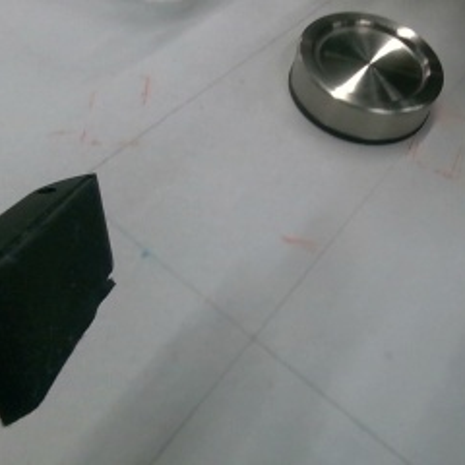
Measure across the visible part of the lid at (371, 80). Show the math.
True span ≈ 6.7 cm
Opposite edges: (297, 51), (430, 104)
Span in pixels = √((430 - 297)² + (104 - 51)²) = 143 px
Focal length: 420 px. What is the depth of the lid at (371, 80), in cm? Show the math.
Depth = focal length · true span / span in pixels = 420 · 6.7 / 143 = 19.7 cm
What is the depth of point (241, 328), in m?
0.146
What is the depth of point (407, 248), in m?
0.172
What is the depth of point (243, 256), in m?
0.159
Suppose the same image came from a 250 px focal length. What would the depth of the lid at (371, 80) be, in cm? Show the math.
Depth = focal length · true span / span in pixels = 250 · 6.7 / 143 = 11.7 cm
